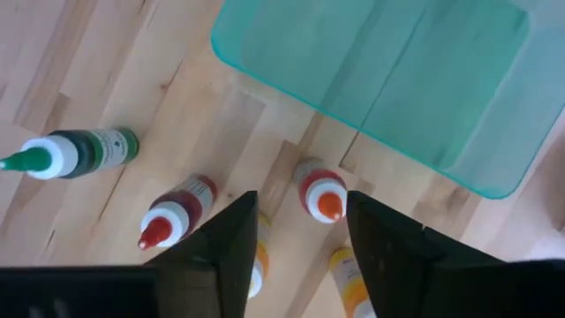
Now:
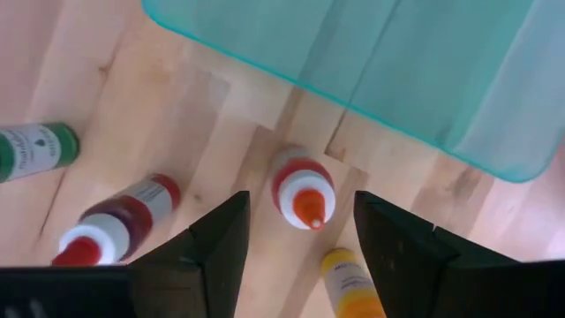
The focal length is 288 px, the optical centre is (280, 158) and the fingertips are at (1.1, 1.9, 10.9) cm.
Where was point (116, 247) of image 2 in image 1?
[182, 227]
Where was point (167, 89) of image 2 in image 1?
[213, 106]
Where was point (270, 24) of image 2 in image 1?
[301, 60]
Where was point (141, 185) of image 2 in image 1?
[192, 182]
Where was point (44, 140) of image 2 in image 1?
[119, 141]
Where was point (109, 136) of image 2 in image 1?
[163, 141]
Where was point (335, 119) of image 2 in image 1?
[348, 140]
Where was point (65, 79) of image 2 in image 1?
[133, 93]
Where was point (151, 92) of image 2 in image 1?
[200, 107]
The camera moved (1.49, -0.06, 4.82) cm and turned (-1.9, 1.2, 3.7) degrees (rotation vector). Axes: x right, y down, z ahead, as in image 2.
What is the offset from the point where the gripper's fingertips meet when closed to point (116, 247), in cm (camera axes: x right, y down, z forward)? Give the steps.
In image 1: (182, 227)
Lens distortion: small
Corrected for the turn = (182, 227) rotated by (1.9, -1.2, -3.7) degrees = (180, 224)
Shift in x = 180 - 116 = 64 px
Pixels from centre = 180 - 280 = -100 px
Depth = (focal length * move right - pixels from centre * move ahead) / shift = (288 * 1.49 - (-100) * 4.82) / 64 = (429.12 - (-482)) / 64 = 911.12 / 64 = 14.2 cm
Right of the camera ~ -8.2 cm
Down from the camera ~ 4.5 cm
Offset = (right, down, depth) - fingertips = (-8.2, 4.5, 14.2) - (1.1, 1.9, 10.9) = (-9.3, 2.6, 3.3) cm
If I closed now, would that point be between the fingertips? no
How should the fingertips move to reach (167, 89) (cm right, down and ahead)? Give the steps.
In image 1: (213, 106)
Lens distortion: small
Corrected for the turn = (213, 106) rotated by (1.9, -1.2, -3.7) degrees = (203, 100)
Shift in x = 203 - 167 = 36 px
Pixels from centre = 203 - 280 = -77 px
Depth = (focal length * move right - pixels from centre * move ahead) / shift = (288 * 1.49 - (-77) * 4.82) / 36 = (429.12 - (-371.14)) / 36 = 800.26 / 36 = 22.2 cm
Right of the camera = (x - centre x) * depth / focal length = (167 - 280) * 22.2 / 288 = -8.7 cm
Down from the camera = (y - centre y) * depth / focal length = (89 - 158) * 22.2 / 288 = -5.3 cm
Offset = (right, down, depth) - fingertips = (-8.7, -5.3, 22.2) - (1.1, 1.9, 10.9) = (-9.8, -7.2, 11.3) cm
If I closed now, would that point be between the fingertips? no
